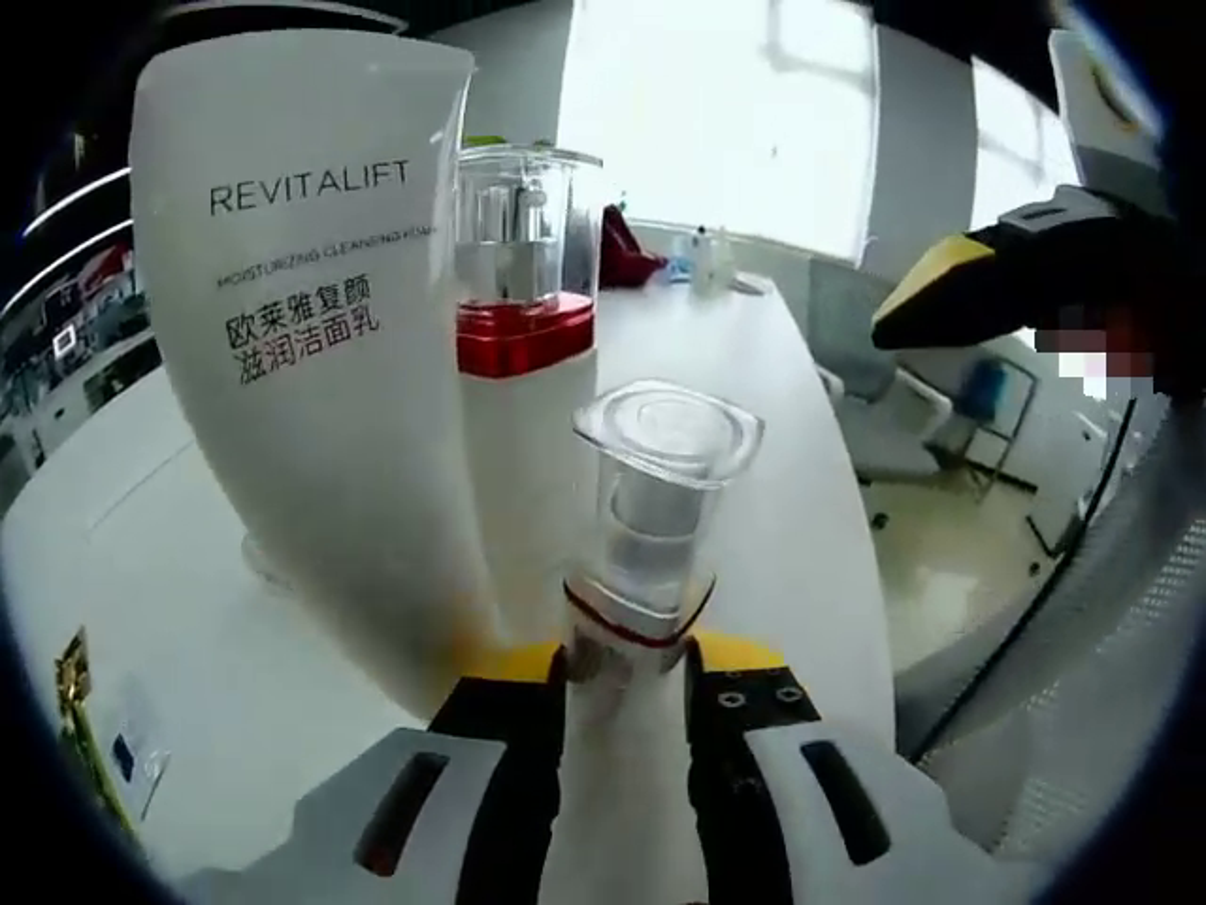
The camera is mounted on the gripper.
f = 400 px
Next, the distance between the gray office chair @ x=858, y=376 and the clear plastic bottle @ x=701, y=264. 781 mm
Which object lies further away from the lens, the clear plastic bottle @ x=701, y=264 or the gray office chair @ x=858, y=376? the gray office chair
